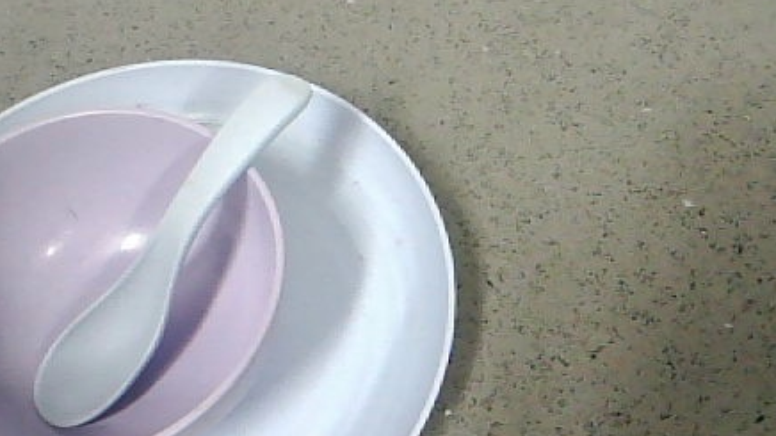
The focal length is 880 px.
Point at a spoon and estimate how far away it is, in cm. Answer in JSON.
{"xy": [100, 353], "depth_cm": 32.2}
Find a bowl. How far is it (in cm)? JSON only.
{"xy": [25, 232], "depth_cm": 33.6}
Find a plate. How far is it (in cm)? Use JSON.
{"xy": [342, 379], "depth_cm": 32.5}
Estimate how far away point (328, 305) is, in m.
0.34
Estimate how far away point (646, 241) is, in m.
0.35
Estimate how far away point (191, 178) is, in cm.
30.3
